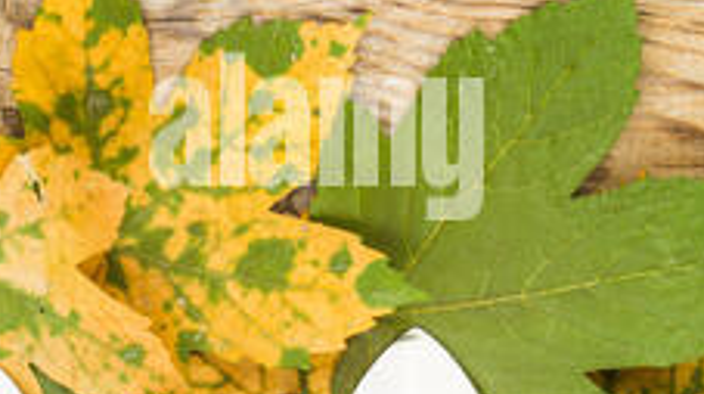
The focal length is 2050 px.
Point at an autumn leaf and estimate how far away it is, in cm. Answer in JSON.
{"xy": [203, 228], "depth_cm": 60.5}
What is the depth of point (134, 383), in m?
0.600
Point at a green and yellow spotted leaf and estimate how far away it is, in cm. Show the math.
Location: (249, 277)
Edges: (113, 252), (410, 299)
Size in the image = √((410 − 113)² + (299 − 252)²) = 301 px
Actual size ≈ 8.8 cm
Depth = focal length × actual size / size in the image = 2050 × 8.8 / 301 = 59.9 cm
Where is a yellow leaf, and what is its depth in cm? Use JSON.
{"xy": [32, 286], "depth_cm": 59.6}
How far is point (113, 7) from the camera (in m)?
0.609
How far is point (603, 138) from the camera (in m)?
0.598
